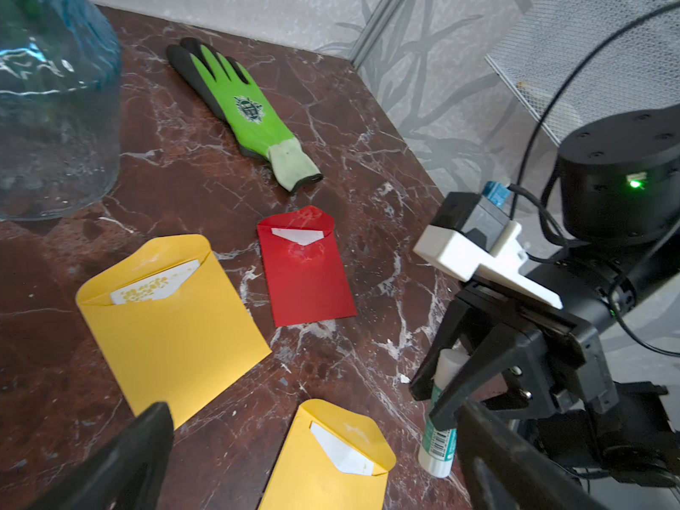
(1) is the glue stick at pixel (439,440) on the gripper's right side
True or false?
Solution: True
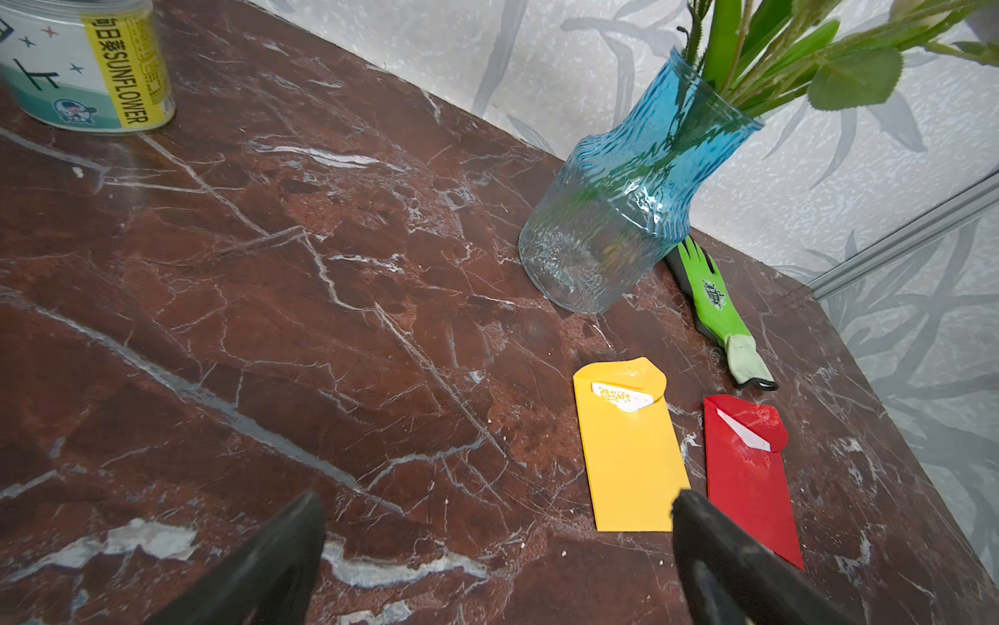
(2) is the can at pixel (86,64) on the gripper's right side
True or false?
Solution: False
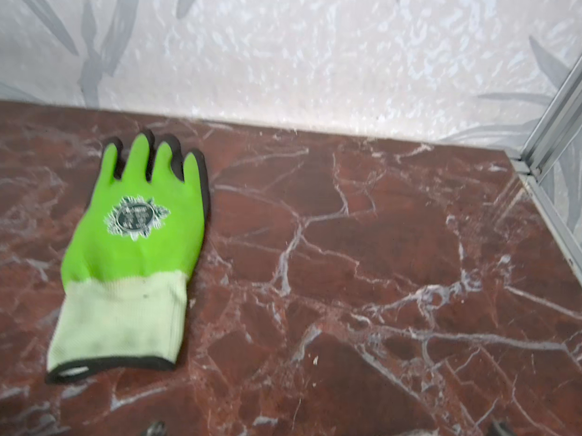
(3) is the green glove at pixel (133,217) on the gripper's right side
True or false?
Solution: False
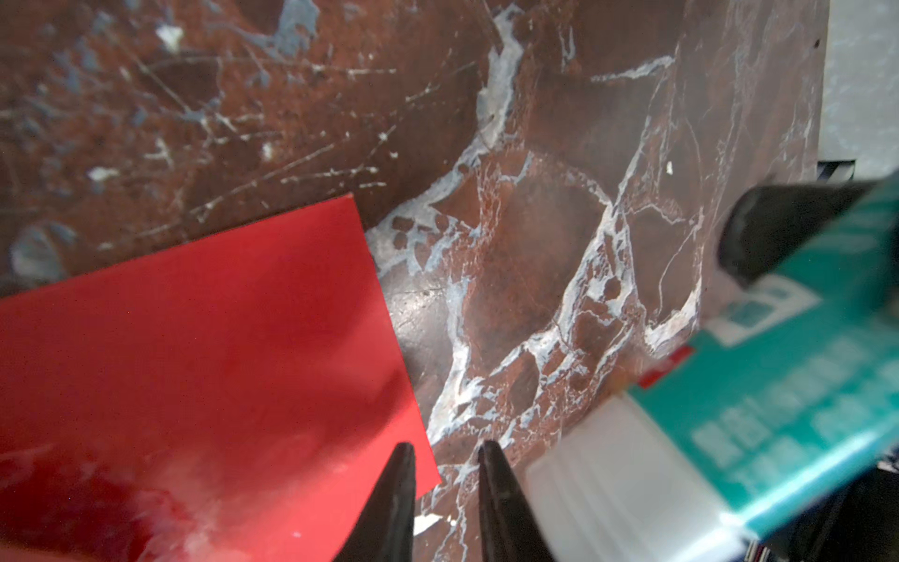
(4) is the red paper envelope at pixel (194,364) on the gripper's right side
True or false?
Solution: False
